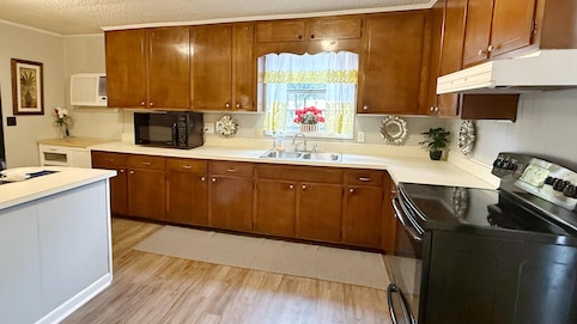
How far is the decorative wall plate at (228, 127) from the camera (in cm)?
386.7
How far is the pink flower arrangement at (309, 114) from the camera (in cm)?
348.0
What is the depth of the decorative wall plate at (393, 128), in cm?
335.4
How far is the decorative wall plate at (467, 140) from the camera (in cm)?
263.7
